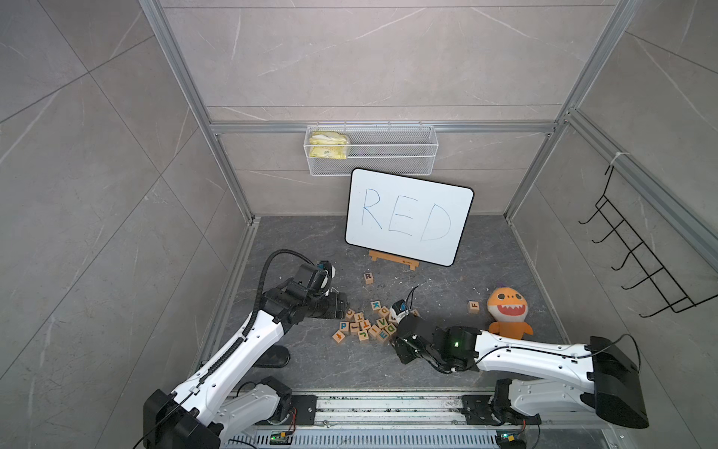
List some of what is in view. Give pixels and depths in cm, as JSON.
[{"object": "yellow packet in basket", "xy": [328, 145], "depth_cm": 88.8}, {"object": "white dry-erase board", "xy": [390, 213], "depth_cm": 98.1}, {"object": "white wire mesh basket", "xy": [334, 149], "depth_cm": 88.8}]
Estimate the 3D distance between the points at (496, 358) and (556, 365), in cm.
9.2
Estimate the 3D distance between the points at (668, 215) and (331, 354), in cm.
90.5
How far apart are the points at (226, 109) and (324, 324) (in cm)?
78.9
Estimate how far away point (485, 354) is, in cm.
50.2
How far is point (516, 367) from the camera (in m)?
0.494
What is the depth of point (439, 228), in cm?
95.1
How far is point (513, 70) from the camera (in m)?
0.819
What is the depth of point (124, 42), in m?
0.625
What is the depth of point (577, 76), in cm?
83.2
